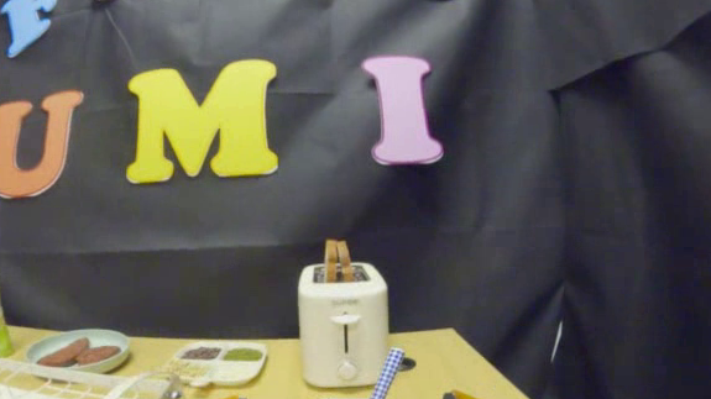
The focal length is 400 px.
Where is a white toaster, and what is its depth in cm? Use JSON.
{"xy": [340, 306], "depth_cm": 49.7}
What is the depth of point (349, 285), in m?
0.507
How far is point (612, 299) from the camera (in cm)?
69.8
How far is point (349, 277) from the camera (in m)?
0.593
